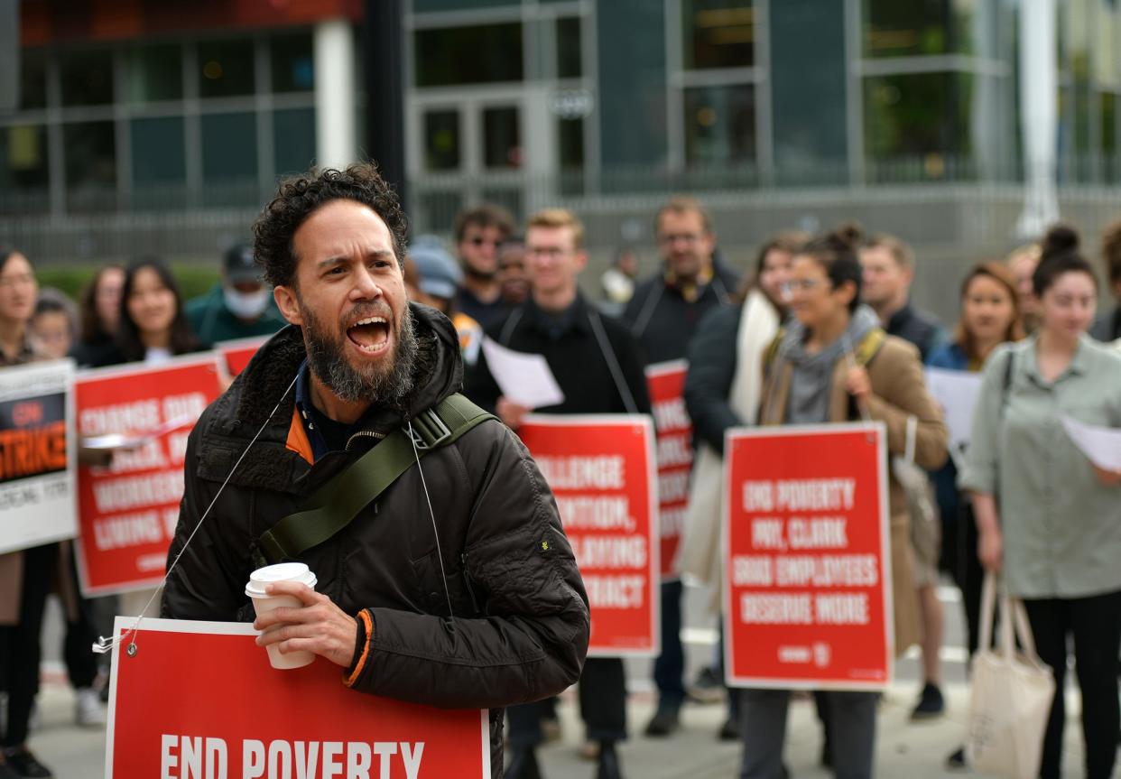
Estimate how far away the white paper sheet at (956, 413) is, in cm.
702.7
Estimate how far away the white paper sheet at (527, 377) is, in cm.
623.8
